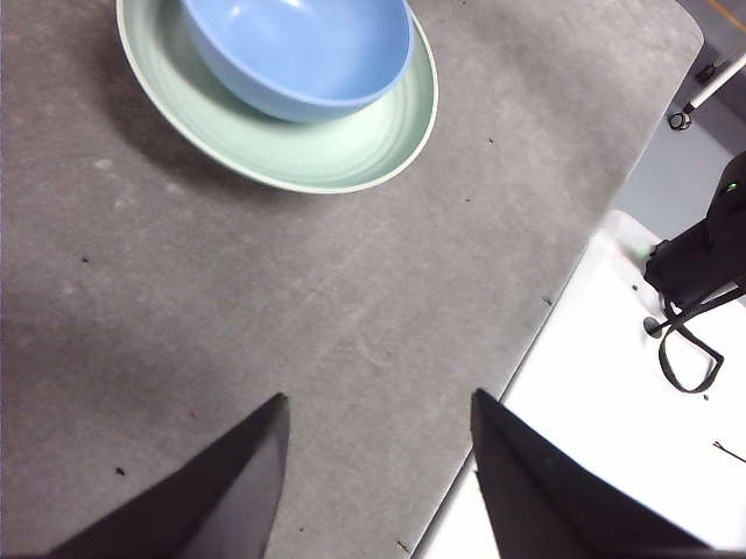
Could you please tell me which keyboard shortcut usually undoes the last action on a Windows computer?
Ctrl + Z
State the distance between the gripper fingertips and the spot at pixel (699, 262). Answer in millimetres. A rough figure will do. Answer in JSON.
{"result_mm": 408}
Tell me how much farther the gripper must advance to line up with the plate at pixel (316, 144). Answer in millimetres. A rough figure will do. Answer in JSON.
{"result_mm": 309}
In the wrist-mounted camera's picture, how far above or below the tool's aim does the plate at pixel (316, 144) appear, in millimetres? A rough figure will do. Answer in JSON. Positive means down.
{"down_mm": -27}
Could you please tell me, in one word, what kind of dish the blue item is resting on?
Plate
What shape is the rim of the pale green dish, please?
Round, like a circle
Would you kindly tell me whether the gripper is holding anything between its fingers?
No, the gripper's fingers are empty.
